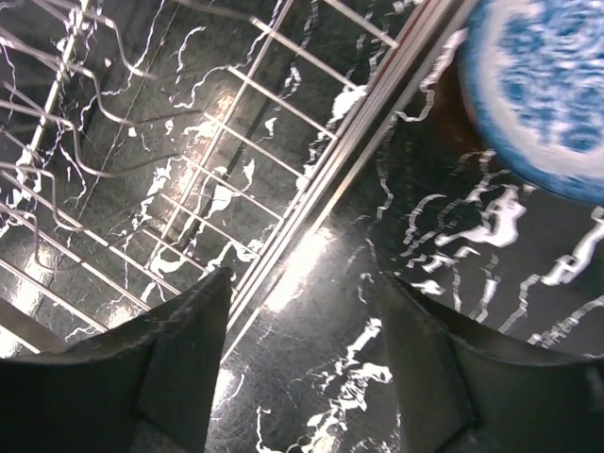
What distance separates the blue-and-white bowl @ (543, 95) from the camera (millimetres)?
169 millimetres.
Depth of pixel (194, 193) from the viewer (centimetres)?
26.8 centimetres.
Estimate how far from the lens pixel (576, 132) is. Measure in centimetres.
17.1 centimetres.
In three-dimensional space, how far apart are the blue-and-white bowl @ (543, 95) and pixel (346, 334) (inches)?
7.6 inches.
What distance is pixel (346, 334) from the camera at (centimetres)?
27.5 centimetres.
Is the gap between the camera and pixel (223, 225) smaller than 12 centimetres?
No.
